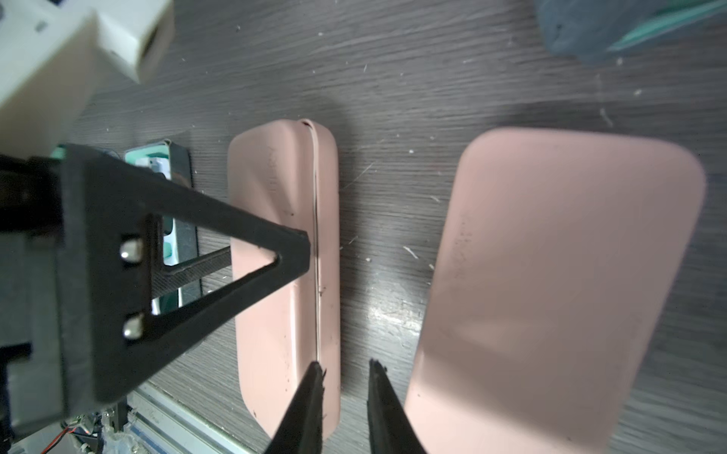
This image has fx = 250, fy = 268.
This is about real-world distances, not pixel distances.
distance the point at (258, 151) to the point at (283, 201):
2.7cm
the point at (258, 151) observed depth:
12.6cm
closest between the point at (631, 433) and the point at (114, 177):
The point at (114, 177)
